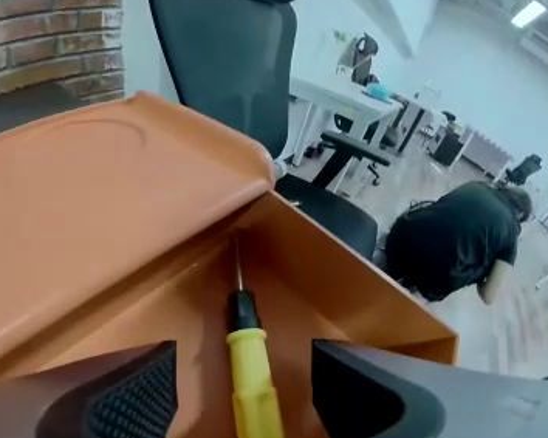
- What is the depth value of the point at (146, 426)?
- 5.3 cm.
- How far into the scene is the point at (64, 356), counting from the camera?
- 7.2 cm.
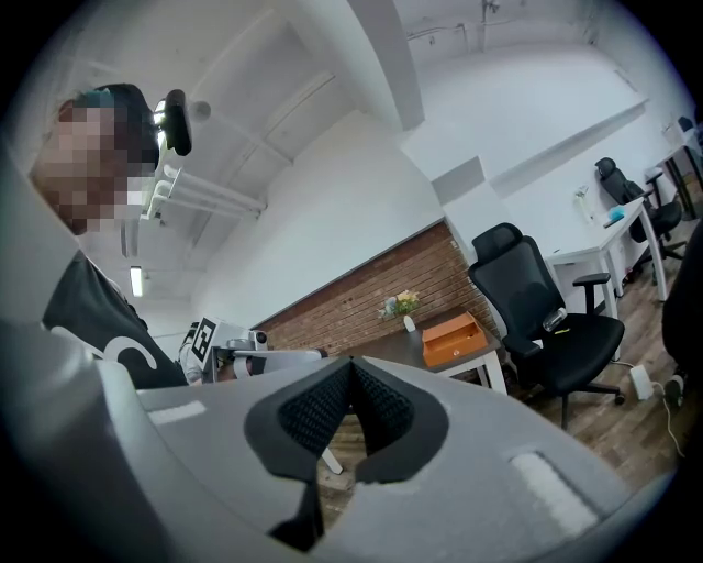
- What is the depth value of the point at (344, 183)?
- 144.8 cm.
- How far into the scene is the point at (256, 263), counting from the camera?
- 198.2 cm.
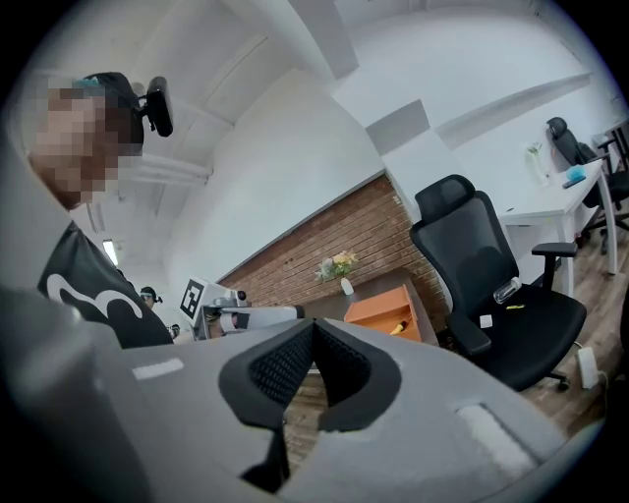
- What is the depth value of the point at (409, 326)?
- 37.3 cm.
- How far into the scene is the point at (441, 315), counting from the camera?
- 89.1 cm.
